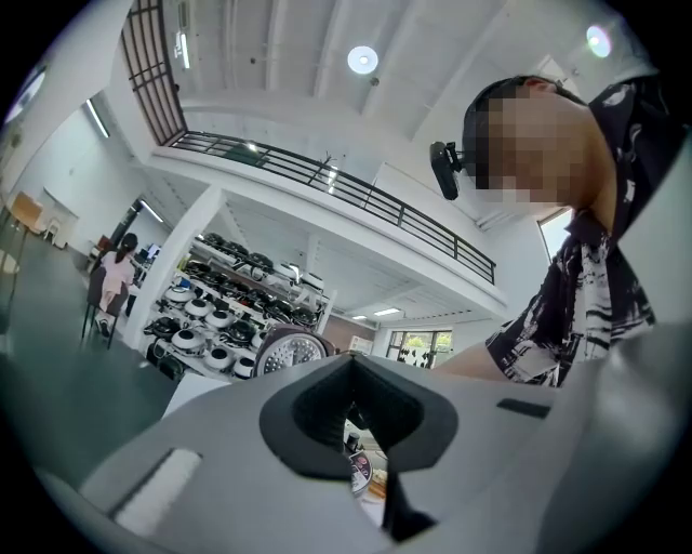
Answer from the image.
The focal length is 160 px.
Can you tell how far the spot at pixel (320, 182) is from the camera, in cm?

250 cm

Which one is less deep in the scene, the spot at pixel (376, 165) or the spot at pixel (213, 313)?

the spot at pixel (213, 313)

Tell me which of the spot at pixel (223, 216) and the spot at pixel (320, 318) sits nearer to the lens.

the spot at pixel (320, 318)

please estimate depth for the spot at pixel (311, 214)
I need it in cm.

197 cm

Depth of the spot at pixel (316, 282) from the viewer, in cm?

182 cm

